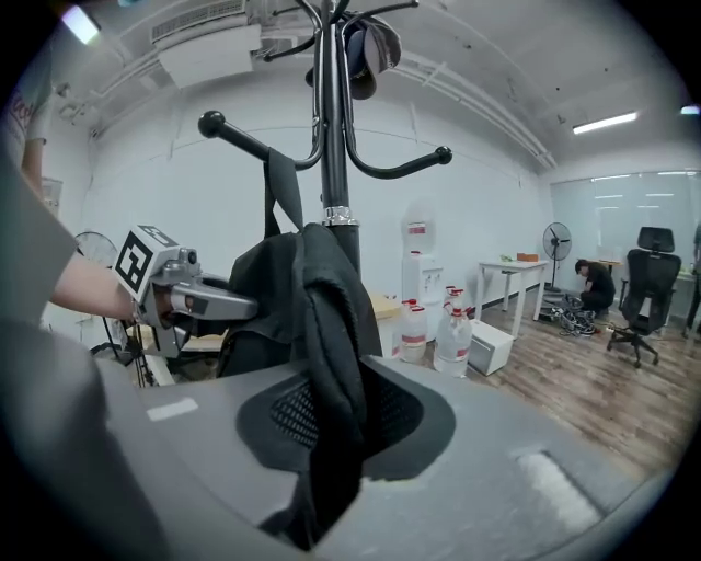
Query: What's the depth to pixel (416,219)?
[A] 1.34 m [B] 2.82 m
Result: A
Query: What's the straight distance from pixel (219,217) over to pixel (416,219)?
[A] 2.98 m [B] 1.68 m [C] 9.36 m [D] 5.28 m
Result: B
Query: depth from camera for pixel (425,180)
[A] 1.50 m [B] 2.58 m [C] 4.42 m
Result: A
